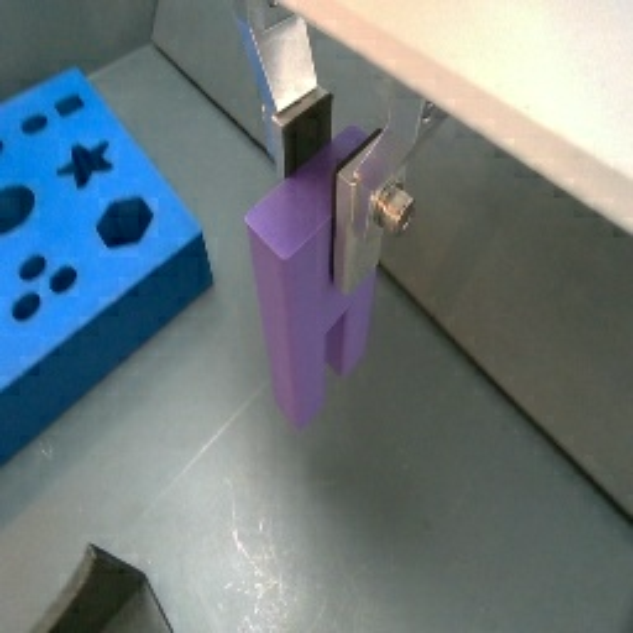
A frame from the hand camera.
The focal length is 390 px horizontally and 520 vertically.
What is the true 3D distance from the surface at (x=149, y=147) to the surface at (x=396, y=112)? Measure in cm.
37.7
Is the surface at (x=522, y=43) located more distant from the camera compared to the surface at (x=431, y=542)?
No.
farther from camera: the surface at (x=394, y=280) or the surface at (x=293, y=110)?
surface at (x=394, y=280)
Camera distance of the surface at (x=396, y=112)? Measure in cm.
10.7
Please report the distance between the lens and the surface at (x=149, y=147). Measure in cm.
41.4
